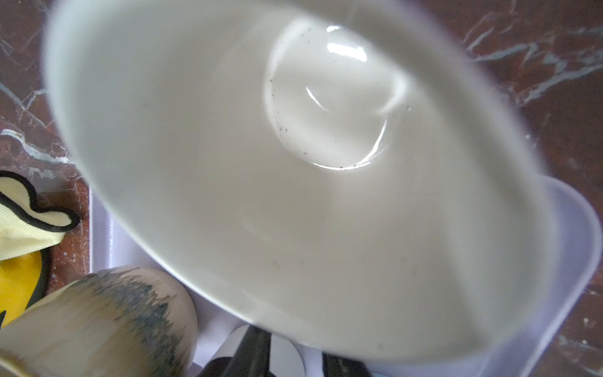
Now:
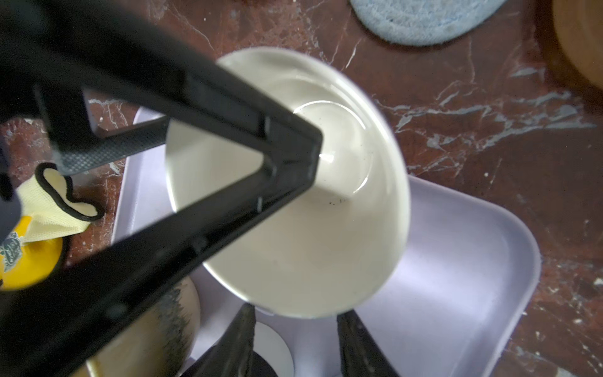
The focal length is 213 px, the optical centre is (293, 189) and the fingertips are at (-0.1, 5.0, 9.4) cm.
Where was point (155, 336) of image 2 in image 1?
[141, 363]
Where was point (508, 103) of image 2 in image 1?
[562, 37]
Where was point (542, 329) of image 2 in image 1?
[591, 315]
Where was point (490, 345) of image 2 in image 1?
[531, 340]
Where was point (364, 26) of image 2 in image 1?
out of view
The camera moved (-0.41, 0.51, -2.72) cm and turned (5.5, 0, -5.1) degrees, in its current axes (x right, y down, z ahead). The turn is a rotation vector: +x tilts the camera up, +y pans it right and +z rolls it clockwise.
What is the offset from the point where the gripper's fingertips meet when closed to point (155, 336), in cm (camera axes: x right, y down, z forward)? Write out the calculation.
Match in image 1: (141, 363)
Lens distortion: small
With the camera's turn undone = (141, 363) rotated by (-5.5, 0, 5.1) degrees = (111, 384)
Shift in y = 384 - 336 = 48 px
Pixels from centre = 384 - 189 = 195 px
Depth = (focal length × move down - pixels from centre × move ahead) / shift = (213 × 0.51 - 195 × (-2.72)) / 48 = (108.63 - (-530.4)) / 48 = 639.03 / 48 = 13.3 cm
Right of the camera ≈ -8.6 cm
Down from the camera ≈ 8.6 cm
From the fingertips = (right, down, depth) - fingertips = (-8.6, 8.6, 13.3) - (-0.1, 5.0, 9.4) = (-8.5, 3.6, 3.9) cm
If I closed now, would that point be between the fingertips? no
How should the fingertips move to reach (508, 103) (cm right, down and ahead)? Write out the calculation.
Match in image 1: (562, 37)
Lens distortion: small
With the camera's turn undone = (562, 37) rotated by (-5.5, 0, 5.1) degrees = (558, 88)
Shift in x = 558 - 508 = 50 px
Pixels from centre = 558 - 293 = 265 px
Depth = (focal length × move right - pixels from centre × move ahead) / shift = (213 × (-0.41) - 265 × (-2.72)) / 50 = (-87.33 - (-720.8)) / 50 = 633.47 / 50 = 12.7 cm
Right of the camera ≈ 12.9 cm
Down from the camera ≈ -4.8 cm
From the fingertips = (right, down, depth) - fingertips = (12.9, -4.8, 12.7) - (-0.1, 5.0, 9.4) = (13.0, -9.8, 3.3) cm
If I closed now, would that point be between the fingertips? no
